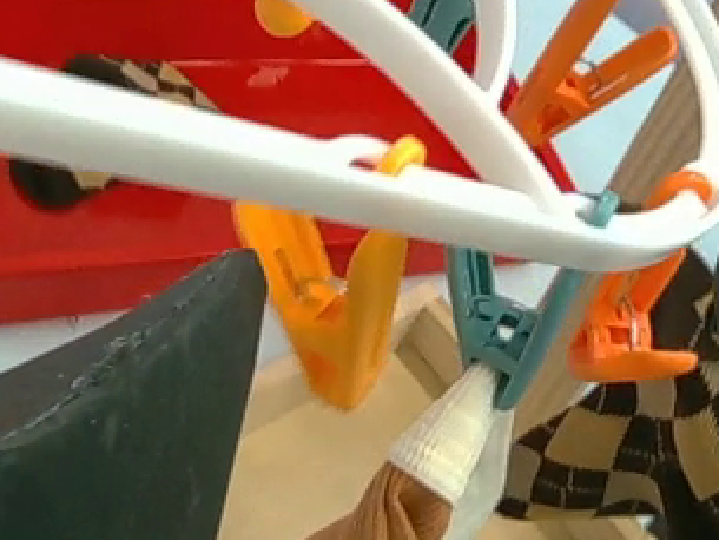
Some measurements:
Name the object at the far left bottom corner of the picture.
A dark gripper finger
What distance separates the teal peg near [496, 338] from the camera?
21.9 cm
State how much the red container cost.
I can't tell its price from the photo.
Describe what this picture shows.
A white plastic hanging frame holds orange, yellow-orange and teal clips, one of them gripping a white and brown piece of fabric, with a red container and checkered cloth behind.
